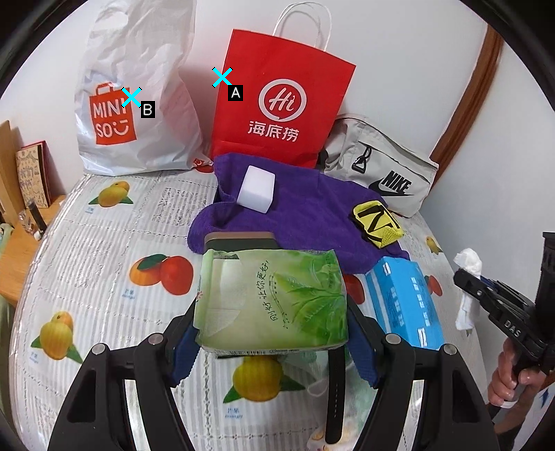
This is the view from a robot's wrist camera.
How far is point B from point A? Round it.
0.16 metres

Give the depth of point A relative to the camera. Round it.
0.27 metres

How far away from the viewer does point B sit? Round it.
0.19 metres

